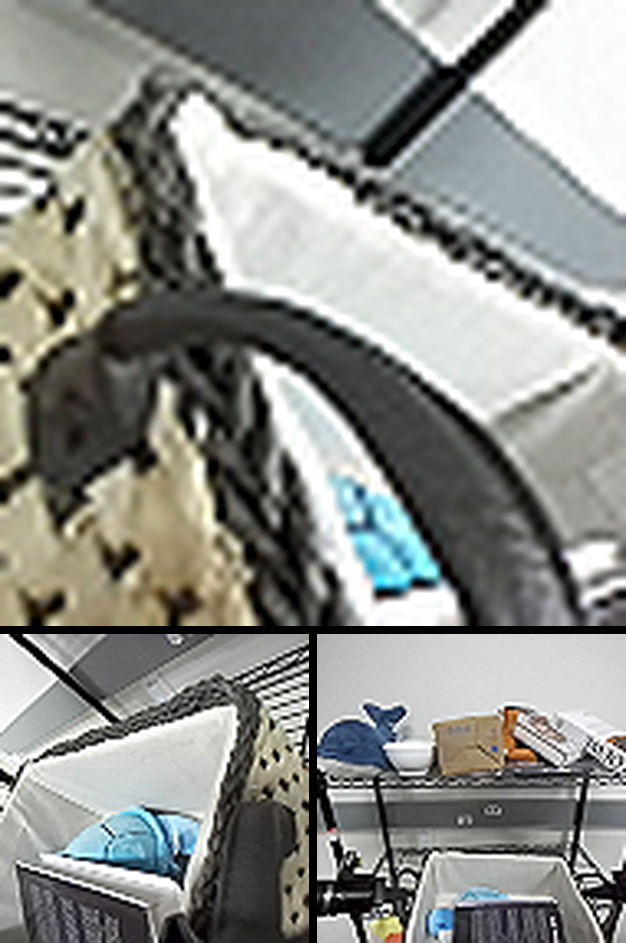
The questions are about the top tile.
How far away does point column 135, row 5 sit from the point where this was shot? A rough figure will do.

64 centimetres

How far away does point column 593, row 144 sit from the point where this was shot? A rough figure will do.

114 centimetres

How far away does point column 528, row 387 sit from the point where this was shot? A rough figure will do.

48 centimetres

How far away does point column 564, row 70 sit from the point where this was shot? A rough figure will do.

99 centimetres

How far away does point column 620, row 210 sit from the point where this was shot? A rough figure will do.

133 centimetres

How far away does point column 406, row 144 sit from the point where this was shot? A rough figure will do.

87 centimetres

